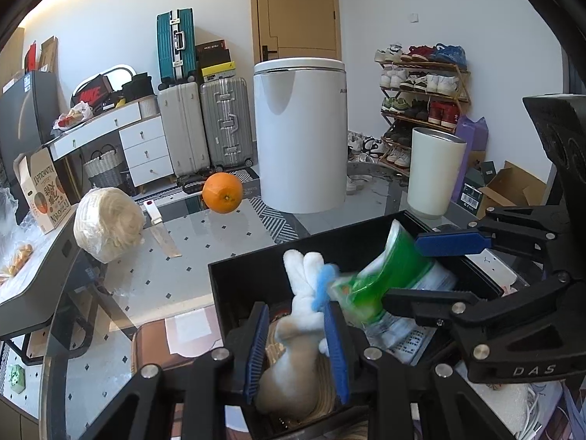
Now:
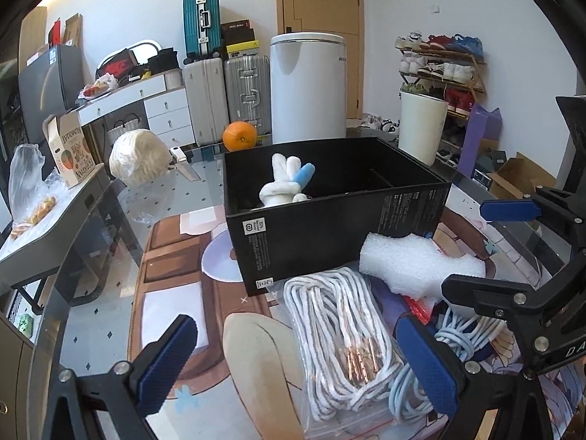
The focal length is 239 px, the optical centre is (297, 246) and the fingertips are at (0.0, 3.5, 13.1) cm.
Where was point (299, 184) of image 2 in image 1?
[324, 312]
